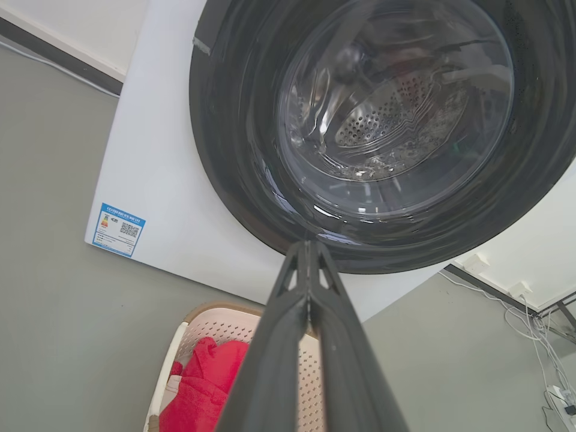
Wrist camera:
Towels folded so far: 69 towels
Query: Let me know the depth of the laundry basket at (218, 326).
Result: I'd say 487 millimetres.
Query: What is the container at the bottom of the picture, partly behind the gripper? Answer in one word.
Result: Basket
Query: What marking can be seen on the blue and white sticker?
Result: It has a black square code printed on it, along with some small text.
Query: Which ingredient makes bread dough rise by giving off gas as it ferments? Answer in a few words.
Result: Yeast
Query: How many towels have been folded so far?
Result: 69 towels
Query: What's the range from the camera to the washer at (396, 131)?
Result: Looks like 414 millimetres.
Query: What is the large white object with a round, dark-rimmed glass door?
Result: It is a front-loading washing machine.
